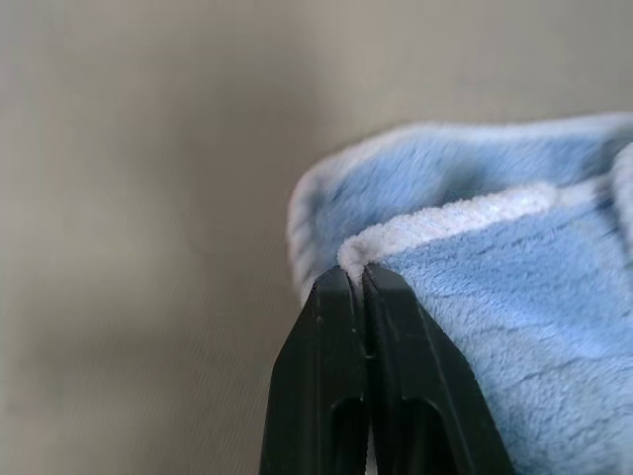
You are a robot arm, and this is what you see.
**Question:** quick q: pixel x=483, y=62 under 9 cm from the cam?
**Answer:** no

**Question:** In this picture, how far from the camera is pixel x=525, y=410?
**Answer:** ~8.6 cm

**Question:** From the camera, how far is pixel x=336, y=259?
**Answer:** ~10.4 cm

